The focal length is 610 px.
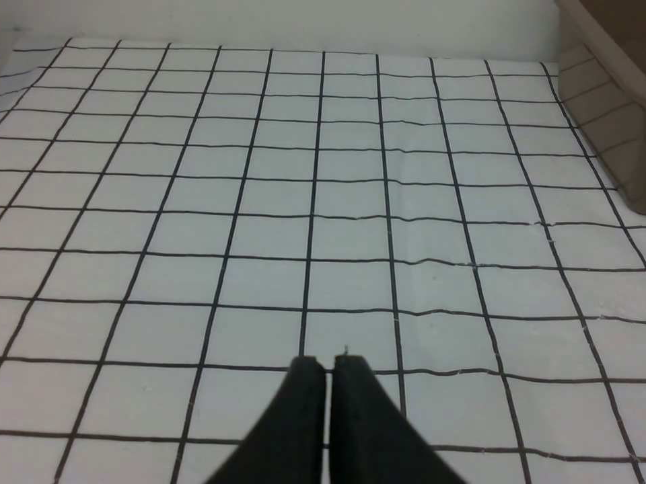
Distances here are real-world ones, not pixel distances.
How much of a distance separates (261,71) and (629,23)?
0.293 meters

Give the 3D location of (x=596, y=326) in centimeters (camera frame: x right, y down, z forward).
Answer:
(13.7, 4.2, 30.7)

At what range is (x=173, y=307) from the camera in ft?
1.031

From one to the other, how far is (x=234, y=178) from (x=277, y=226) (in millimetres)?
58

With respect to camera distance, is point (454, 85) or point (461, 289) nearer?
point (461, 289)

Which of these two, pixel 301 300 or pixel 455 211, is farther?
pixel 455 211

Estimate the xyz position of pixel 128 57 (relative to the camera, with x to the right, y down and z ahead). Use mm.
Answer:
(-170, -161, 533)

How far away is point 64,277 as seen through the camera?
328mm

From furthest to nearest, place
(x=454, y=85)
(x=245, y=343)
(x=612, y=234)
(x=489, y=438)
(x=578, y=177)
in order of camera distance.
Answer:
(x=454, y=85), (x=578, y=177), (x=612, y=234), (x=245, y=343), (x=489, y=438)

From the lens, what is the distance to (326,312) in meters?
0.314

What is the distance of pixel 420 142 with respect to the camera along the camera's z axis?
438mm

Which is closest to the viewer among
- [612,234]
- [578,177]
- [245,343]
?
[245,343]

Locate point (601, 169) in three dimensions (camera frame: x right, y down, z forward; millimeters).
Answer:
(189, -49, 416)

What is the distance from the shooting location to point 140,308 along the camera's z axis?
12.31 inches

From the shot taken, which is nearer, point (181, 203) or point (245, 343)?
point (245, 343)

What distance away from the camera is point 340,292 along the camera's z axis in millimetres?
324

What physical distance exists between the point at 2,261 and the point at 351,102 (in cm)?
27.5

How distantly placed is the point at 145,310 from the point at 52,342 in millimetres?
45

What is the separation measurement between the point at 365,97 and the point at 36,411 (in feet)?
1.091

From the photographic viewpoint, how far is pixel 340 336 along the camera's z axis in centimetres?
30.2

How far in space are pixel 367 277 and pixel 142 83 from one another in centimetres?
28.1

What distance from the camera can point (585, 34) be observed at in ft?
1.257

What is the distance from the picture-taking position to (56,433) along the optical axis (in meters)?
0.258
